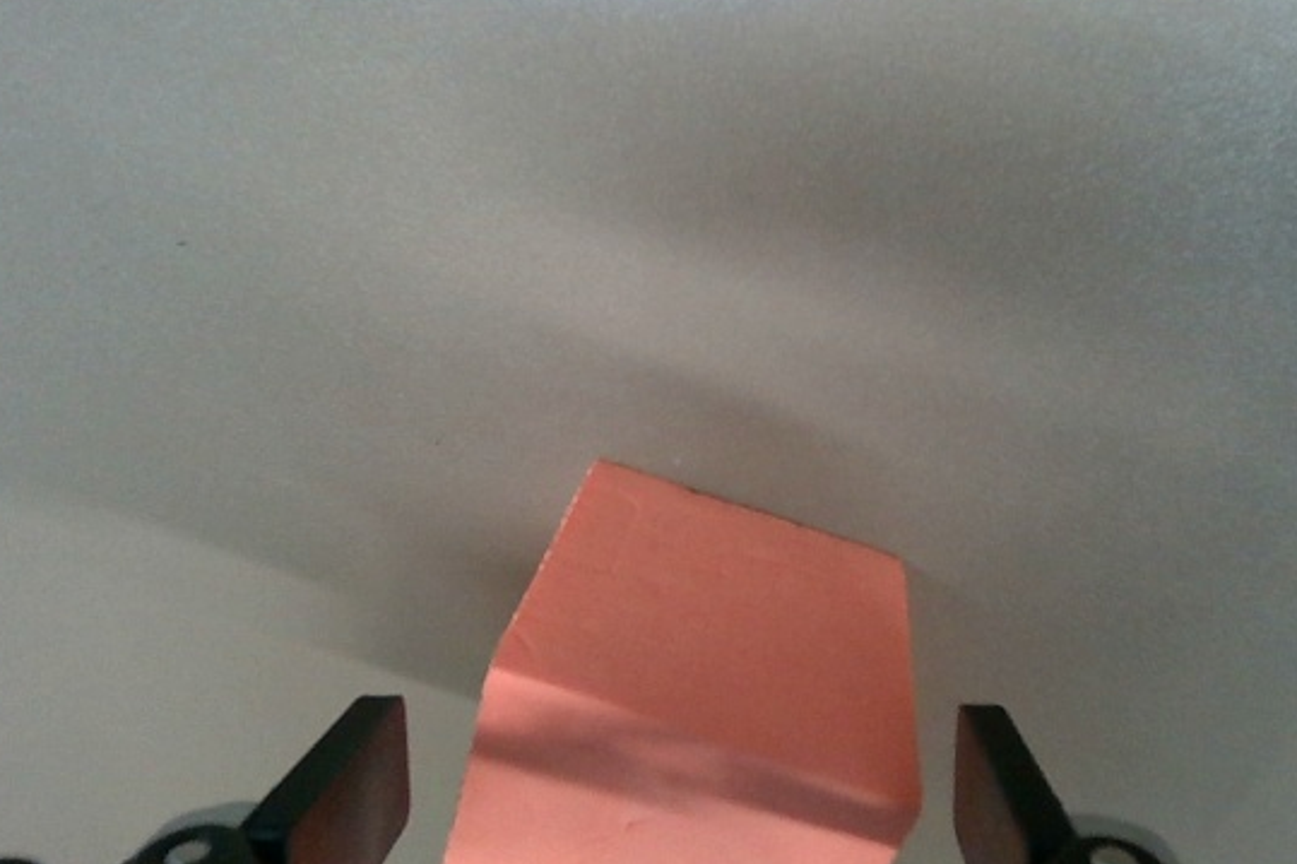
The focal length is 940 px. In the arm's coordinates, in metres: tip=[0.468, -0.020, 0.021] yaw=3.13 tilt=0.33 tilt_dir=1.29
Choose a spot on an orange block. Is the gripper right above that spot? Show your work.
Orange block: at (689, 752)
Where the gripper would land: (682, 750)
Gap right in the image ≈ 0.006 m
Gap up in the image ≈ 0.028 m
Image right, in the arm's axes = (cos(yaw), sin(yaw)) = (cos(3.13), sin(3.13)) = (-1.000, 0.012)
Image up, in the arm's axes = (-sin(yaw), cos(yaw)) = (-0.012, -1.000)
Move = gap right × image right + gap up × image up = 0.006 × (-1.000, 0.012) + 0.028 × (-0.012, -1.000) = (-0.006, -0.028) m
Goal = tip + move = (0.468, -0.020) + (-0.006, -0.028) = (0.462, -0.048) m
Distance to move = √((-0.006)² + (-0.028)²) = 0.029 m
Lined up (within 0.02 m)? 0.029 ≥ 0.02, so no
